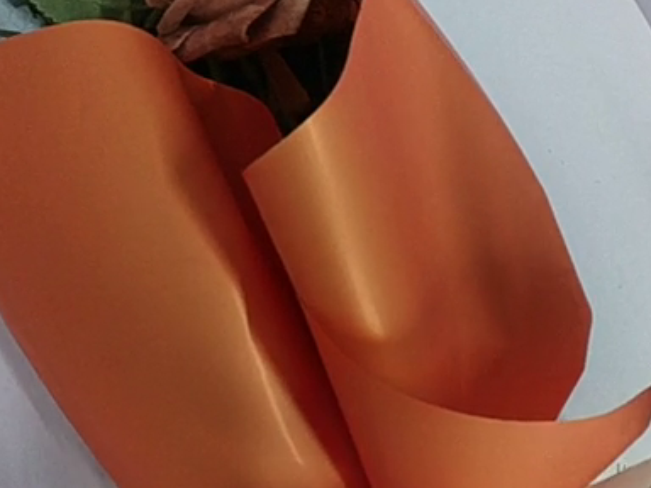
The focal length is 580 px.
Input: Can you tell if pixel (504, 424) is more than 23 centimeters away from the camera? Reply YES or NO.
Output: NO
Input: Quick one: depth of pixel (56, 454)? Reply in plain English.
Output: 15.6 centimeters, roughly.
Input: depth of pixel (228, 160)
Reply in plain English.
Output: Somewhere near 12.3 centimeters.
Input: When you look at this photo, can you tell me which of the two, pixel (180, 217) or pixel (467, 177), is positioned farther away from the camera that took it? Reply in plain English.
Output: I'd go with pixel (467, 177).
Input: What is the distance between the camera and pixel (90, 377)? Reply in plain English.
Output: Looks like 11.9 centimeters.
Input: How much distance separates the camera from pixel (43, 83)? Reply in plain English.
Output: About 10.8 centimeters from the camera.
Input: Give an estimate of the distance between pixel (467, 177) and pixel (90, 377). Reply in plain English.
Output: Somewhere around 9.7 centimeters.
